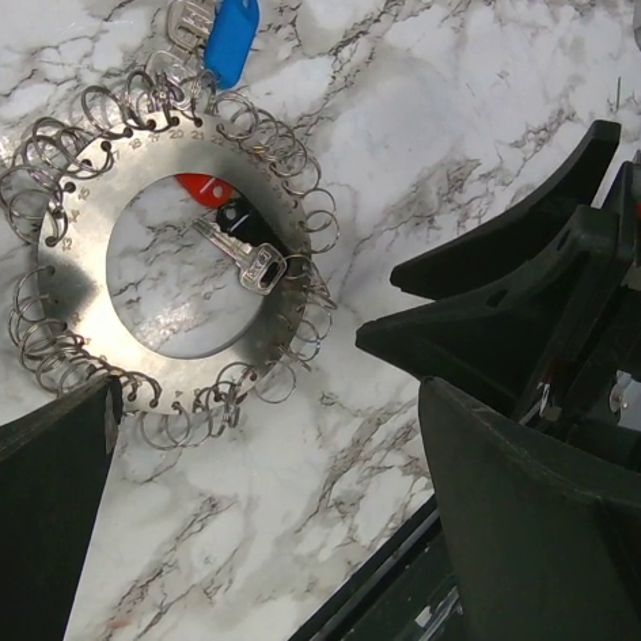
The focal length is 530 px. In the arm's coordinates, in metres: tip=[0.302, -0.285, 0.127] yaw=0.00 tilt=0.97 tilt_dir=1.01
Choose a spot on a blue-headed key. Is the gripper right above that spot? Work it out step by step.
Blue-headed key: at (234, 22)
Going straight down, the gripper lands at: (127, 344)
Gap right in the picture ≈ 0.053 m
Gap up in the picture ≈ 0.147 m
Picture right, in the arm's axes = (cos(yaw), sin(yaw)) = (cos(0.00), sin(0.00)) = (1.000, 0.000)
Picture up, in the arm's axes = (-sin(yaw), cos(yaw)) = (0.000, 1.000)
Move = gap right × picture right + gap up × picture up = 0.053 × (1.000, 0.000) + 0.147 × (0.000, 1.000) = (0.053, 0.147) m
Target = tip + move = (0.302, -0.285) + (0.053, 0.147) = (0.355, -0.138) m
Length of the move = √(0.053² + 0.147²) = 0.156 m
Lined up (within 0.02 m)? 0.156 ≥ 0.02, so no
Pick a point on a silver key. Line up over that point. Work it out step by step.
Silver key: at (247, 265)
Going straight down, the gripper lands at: (127, 344)
Gap right in the picture ≈ 0.062 m
Gap up in the picture ≈ 0.035 m
Picture right, in the arm's axes = (cos(yaw), sin(yaw)) = (cos(0.00), sin(0.00)) = (1.000, 0.000)
Picture up, in the arm's axes = (-sin(yaw), cos(yaw)) = (0.000, 1.000)
Move = gap right × picture right + gap up × picture up = 0.062 × (1.000, 0.000) + 0.035 × (0.000, 1.000) = (0.062, 0.035) m
Target = tip + move = (0.302, -0.285) + (0.062, 0.035) = (0.364, -0.250) m
Length of the move = √(0.062² + 0.035²) = 0.071 m
Lined up before moving (within 0.02 m)? 0.071 ≥ 0.02, so no
